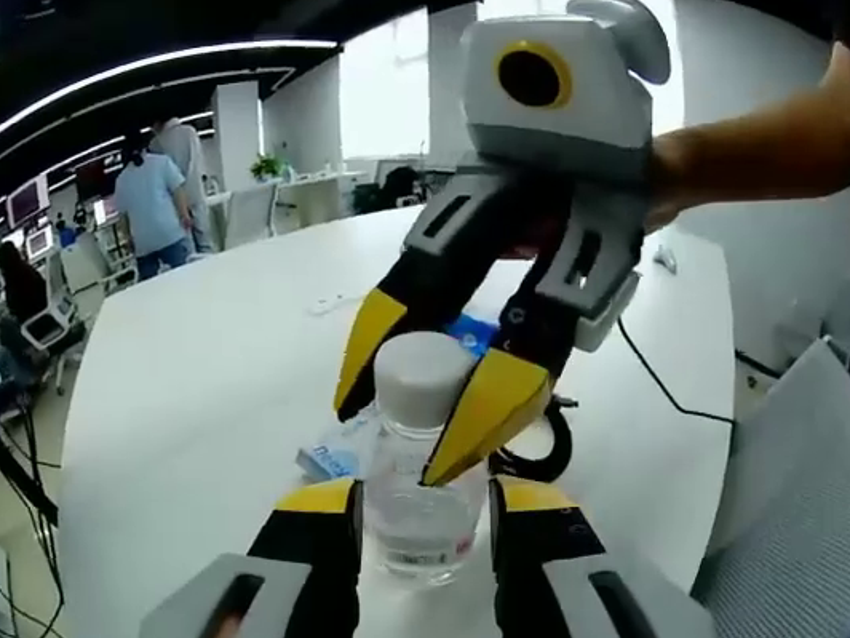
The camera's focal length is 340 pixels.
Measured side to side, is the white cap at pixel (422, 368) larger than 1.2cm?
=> Yes.
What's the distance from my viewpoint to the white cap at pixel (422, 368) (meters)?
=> Approximately 0.102m.
